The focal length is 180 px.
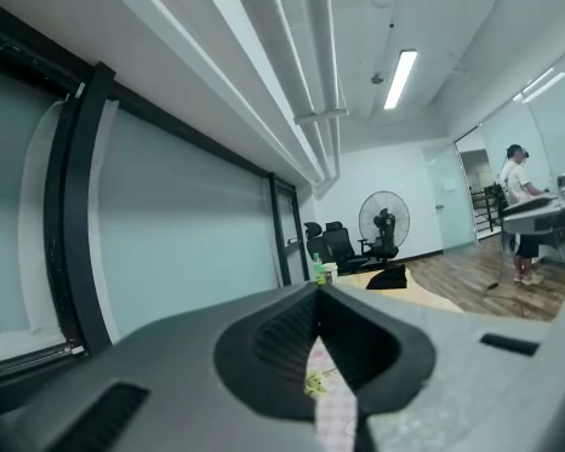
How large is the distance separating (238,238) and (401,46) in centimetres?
305.7

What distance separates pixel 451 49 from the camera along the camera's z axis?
1135mm

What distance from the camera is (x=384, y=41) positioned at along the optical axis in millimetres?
1326

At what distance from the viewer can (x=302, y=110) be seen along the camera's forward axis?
1134 mm

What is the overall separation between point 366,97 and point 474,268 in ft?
11.252

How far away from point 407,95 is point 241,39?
3557 millimetres

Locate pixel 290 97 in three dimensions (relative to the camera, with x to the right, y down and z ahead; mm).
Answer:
(19, -794, 972)

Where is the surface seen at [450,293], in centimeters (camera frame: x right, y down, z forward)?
(192.6, 92.7, 161.1)

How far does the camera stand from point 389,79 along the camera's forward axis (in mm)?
1994

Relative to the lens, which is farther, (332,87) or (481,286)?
(481,286)

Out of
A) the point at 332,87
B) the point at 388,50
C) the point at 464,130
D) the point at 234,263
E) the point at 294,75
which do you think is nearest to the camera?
the point at 294,75

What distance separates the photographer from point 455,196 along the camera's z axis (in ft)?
8.633

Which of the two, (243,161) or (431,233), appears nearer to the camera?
(243,161)

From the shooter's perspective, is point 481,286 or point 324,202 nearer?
point 481,286

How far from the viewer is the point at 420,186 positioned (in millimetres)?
2911

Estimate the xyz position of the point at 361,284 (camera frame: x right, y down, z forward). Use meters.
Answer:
(0.491, 0.390, 1.098)

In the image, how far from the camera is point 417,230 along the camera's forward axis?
2974mm

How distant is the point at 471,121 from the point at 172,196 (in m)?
4.296

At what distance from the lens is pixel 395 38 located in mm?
1256

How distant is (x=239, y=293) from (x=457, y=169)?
4.365 metres

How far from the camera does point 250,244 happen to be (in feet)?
5.028

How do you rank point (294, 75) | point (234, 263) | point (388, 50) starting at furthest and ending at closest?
1. point (388, 50)
2. point (234, 263)
3. point (294, 75)

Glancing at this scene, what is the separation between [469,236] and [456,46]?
354.7cm
